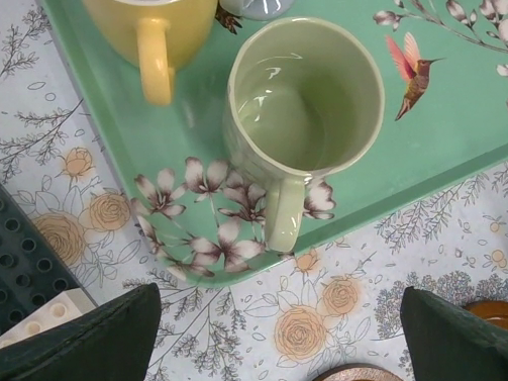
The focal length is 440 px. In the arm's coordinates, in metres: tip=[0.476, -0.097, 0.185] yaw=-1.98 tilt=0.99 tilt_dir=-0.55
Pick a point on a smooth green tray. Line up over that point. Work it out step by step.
Smooth green tray: at (459, 133)
Spot straight below the gripper: (234, 294)
Error right in the image: about 0.180 m
Error up in the image: about 0.129 m
Image right, in the arm's axes = (cos(yaw), sin(yaw)) = (cos(-1.98), sin(-1.98)) = (-0.398, -0.917)
Image up, in the arm's axes = (-sin(yaw), cos(yaw)) = (0.917, -0.398)
Move = error right * image right + error up * image up = 0.180 * (-0.398, -0.917) + 0.129 * (0.917, -0.398) = (0.047, -0.216) m
Target = tip + move = (0.476, -0.097) + (0.047, -0.216) = (0.523, -0.313) m
Distance to move = sqrt(0.047^2 + (-0.216)^2) = 0.221 m
Already lined up (within 0.02 m)? 0.221 >= 0.02, so no
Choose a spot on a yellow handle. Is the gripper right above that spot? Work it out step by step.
Yellow handle: at (158, 74)
Spot straight below the gripper: (234, 294)
Error right in the image: about -0.049 m
Error up in the image: about 0.111 m
Image right, in the arm's axes = (cos(yaw), sin(yaw)) = (cos(-1.98), sin(-1.98)) = (-0.398, -0.917)
Image up, in the arm's axes = (-sin(yaw), cos(yaw)) = (0.917, -0.398)
Move = error right * image right + error up * image up = -0.049 * (-0.398, -0.917) + 0.111 * (0.917, -0.398) = (0.121, 0.001) m
Target = tip + move = (0.476, -0.097) + (0.121, 0.001) = (0.597, -0.096) m
Distance to move = sqrt(0.121^2 + 0.001^2) = 0.121 m
Lined up (within 0.02 m)? 0.121 >= 0.02, so no
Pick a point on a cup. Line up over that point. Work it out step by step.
Cup: at (304, 109)
Spot straight below the gripper: (234, 294)
Error right in the image: about 0.049 m
Error up in the image: about 0.136 m
Image right, in the arm's axes = (cos(yaw), sin(yaw)) = (cos(-1.98), sin(-1.98)) = (-0.398, -0.917)
Image up, in the arm's axes = (-sin(yaw), cos(yaw)) = (0.917, -0.398)
Move = error right * image right + error up * image up = 0.049 * (-0.398, -0.917) + 0.136 * (0.917, -0.398) = (0.105, -0.099) m
Target = tip + move = (0.476, -0.097) + (0.105, -0.099) = (0.581, -0.196) m
Distance to move = sqrt(0.105^2 + (-0.099)^2) = 0.144 m
Already lined up (within 0.02 m)? 0.144 >= 0.02, so no
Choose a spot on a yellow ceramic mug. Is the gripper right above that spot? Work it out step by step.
Yellow ceramic mug: at (155, 28)
Spot straight below the gripper: (234, 294)
Error right in the image: about -0.051 m
Error up in the image: about 0.133 m
Image right, in the arm's axes = (cos(yaw), sin(yaw)) = (cos(-1.98), sin(-1.98)) = (-0.398, -0.917)
Image up, in the arm's axes = (-sin(yaw), cos(yaw)) = (0.917, -0.398)
Move = error right * image right + error up * image up = -0.051 * (-0.398, -0.917) + 0.133 * (0.917, -0.398) = (0.142, -0.006) m
Target = tip + move = (0.476, -0.097) + (0.142, -0.006) = (0.618, -0.103) m
Distance to move = sqrt(0.142^2 + (-0.006)^2) = 0.142 m
Lined up (within 0.02 m)? 0.142 >= 0.02, so no
